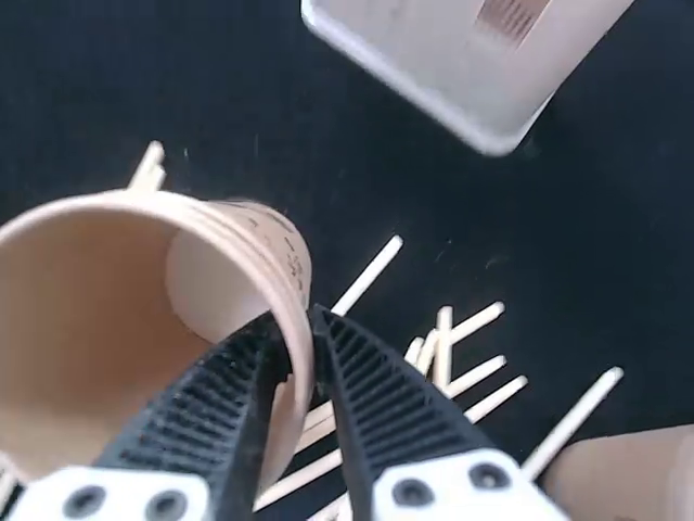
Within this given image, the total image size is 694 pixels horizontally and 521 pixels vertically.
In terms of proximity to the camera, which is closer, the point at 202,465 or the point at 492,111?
the point at 202,465

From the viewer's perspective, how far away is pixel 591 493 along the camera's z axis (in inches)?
7.00

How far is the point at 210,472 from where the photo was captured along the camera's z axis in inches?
3.22

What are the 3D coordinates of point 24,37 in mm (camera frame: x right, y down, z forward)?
(-167, -112, 243)

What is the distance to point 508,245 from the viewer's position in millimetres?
246

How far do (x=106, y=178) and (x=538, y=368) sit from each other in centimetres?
21.7

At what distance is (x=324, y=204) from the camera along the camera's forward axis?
0.784 ft

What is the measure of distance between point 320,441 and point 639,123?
0.250 metres

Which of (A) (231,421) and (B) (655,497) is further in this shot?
(B) (655,497)

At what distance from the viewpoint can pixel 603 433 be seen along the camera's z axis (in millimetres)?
221

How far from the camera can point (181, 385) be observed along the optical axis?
3.92 inches

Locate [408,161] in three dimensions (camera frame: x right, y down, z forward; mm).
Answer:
(27, -52, 254)

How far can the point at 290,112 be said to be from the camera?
0.253 m

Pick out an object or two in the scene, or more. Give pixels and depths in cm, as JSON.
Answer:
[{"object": "basket", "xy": [466, 55], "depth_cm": 22.4}]

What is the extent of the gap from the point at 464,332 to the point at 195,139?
159 mm

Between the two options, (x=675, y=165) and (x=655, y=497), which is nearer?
(x=655, y=497)

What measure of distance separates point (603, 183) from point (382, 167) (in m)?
0.122

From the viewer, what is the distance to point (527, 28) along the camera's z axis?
0.197 meters
